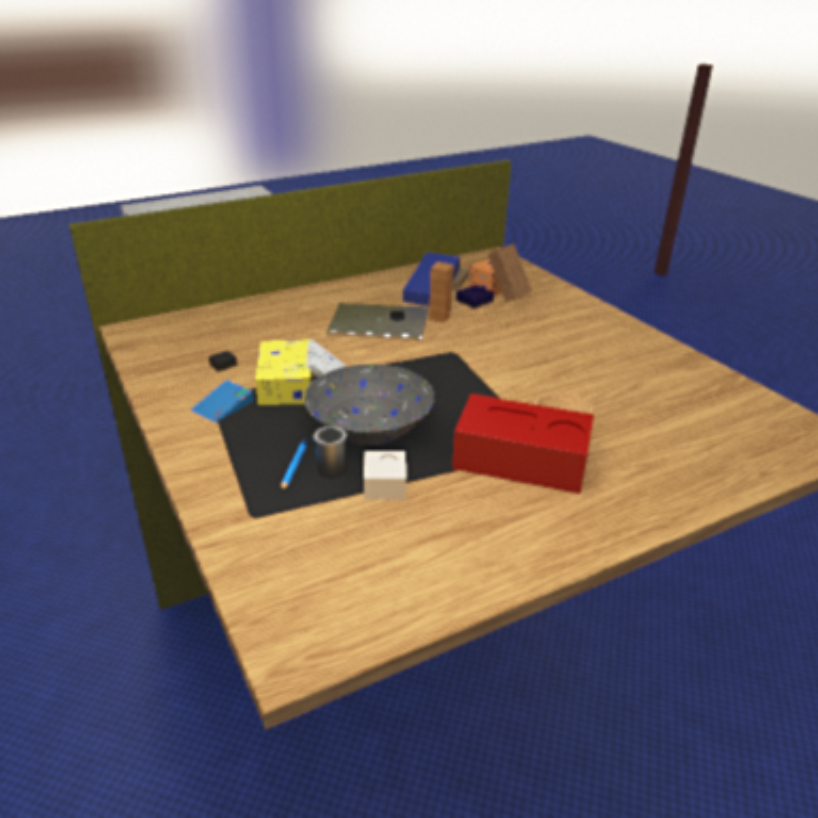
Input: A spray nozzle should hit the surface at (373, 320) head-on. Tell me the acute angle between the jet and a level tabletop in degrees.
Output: 90 deg
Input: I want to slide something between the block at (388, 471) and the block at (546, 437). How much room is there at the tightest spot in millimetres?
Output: 72 mm
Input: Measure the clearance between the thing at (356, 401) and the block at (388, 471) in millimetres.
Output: 25 mm
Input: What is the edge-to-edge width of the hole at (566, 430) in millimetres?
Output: 53 mm
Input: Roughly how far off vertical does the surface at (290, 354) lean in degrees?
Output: 90 deg
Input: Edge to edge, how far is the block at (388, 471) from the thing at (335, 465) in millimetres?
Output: 28 mm
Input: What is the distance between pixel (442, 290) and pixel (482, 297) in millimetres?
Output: 133 mm
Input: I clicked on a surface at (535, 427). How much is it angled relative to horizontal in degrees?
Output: 3 deg
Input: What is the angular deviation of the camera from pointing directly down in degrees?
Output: 58 deg
